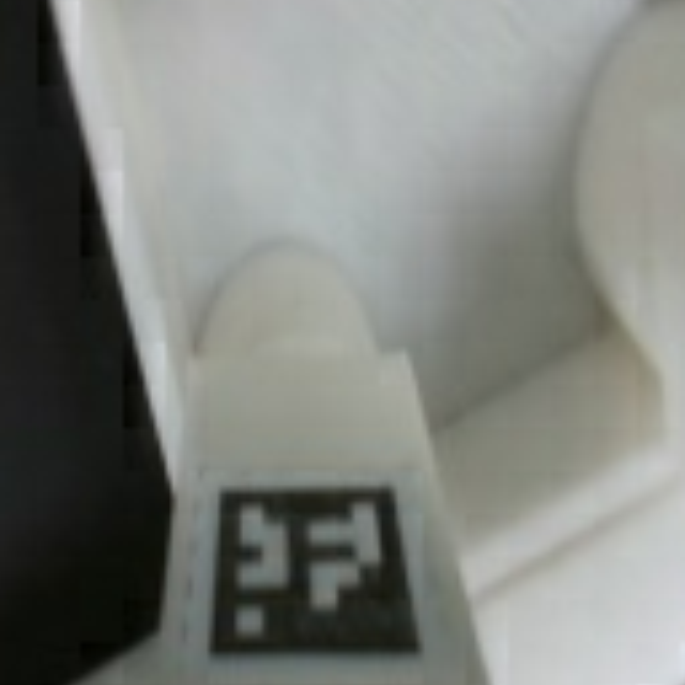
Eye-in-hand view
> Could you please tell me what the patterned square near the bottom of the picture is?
A black-and-white fiducial marker.
> Answer this for the image: point (120, 660) closer to the camera than point (206, 532)? Return JSON.
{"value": false}
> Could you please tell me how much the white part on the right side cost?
I'm afraid the photo can't show what it cost.
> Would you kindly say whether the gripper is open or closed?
I'm sorry, but I can't tell for sure from this view whether the gripper is open or closed.
> What depth would a depth sensor at the camera report for point (131, 602)? (Unit: meters) A rough figure will do. Return JSON.
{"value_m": 0.15}
> camera to point (179, 82) longer than camera to the tagged post at (313, 527)? Return JSON.
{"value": true}
